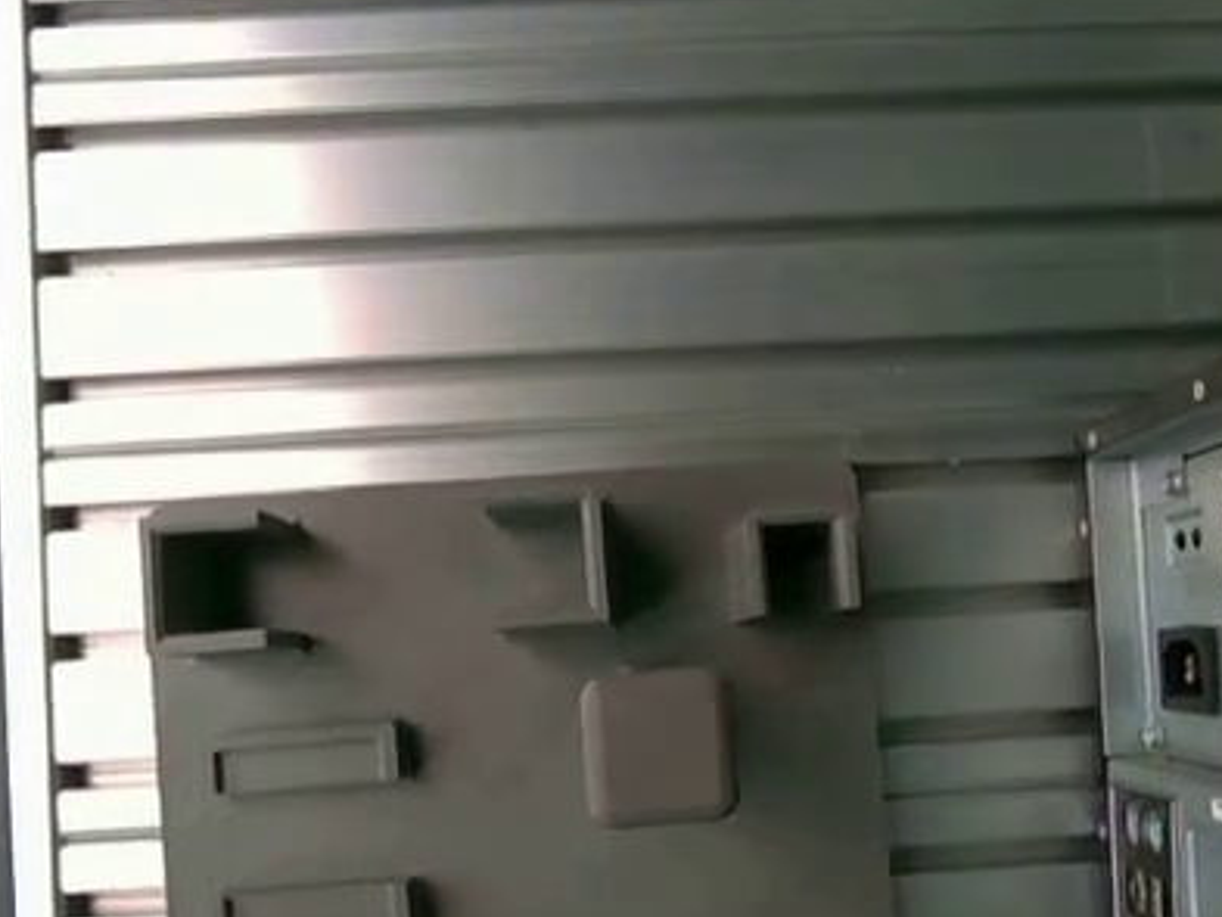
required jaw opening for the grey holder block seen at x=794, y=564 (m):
0.036
